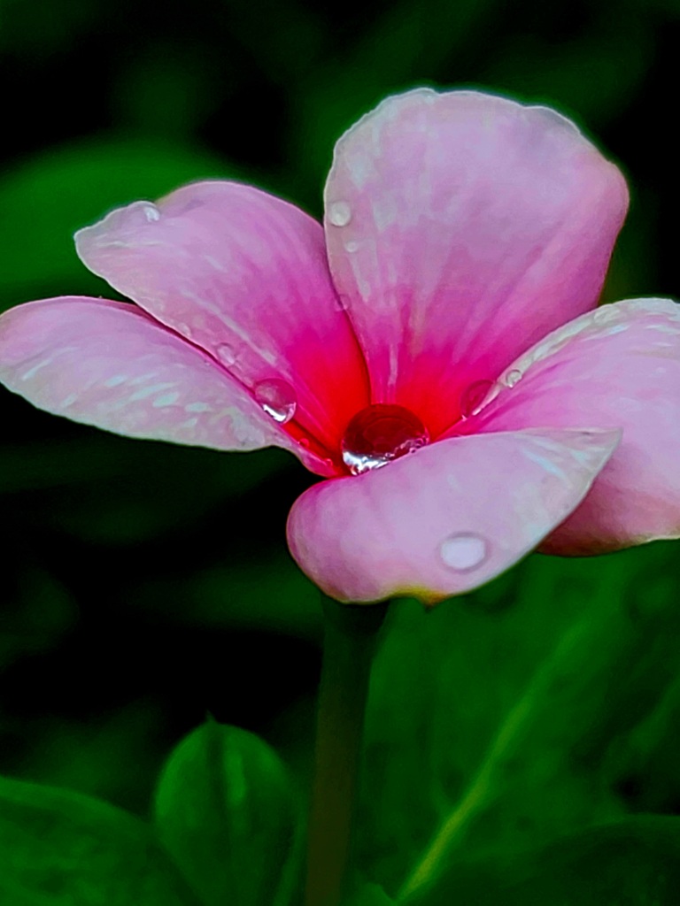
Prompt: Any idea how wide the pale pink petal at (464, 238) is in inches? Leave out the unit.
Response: 0.7

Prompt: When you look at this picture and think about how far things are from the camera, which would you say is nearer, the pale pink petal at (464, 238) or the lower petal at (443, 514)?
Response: lower petal

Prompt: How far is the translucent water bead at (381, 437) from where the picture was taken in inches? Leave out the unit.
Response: 4.8

